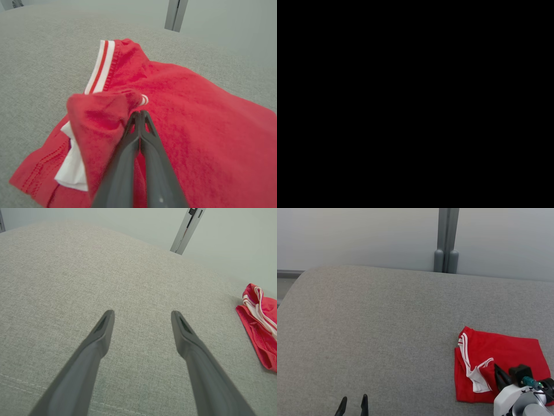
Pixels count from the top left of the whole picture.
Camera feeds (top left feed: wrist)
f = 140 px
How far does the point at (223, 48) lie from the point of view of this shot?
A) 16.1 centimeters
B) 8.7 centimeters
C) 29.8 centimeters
C
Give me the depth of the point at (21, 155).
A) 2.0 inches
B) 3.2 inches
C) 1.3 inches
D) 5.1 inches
D
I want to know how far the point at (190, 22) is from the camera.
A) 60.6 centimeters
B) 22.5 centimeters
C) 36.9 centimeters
A
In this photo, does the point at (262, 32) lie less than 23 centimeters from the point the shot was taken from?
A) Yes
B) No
B
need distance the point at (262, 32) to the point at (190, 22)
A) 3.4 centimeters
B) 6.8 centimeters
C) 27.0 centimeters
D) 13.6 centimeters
C
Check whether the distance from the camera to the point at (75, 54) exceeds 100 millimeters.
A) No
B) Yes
B
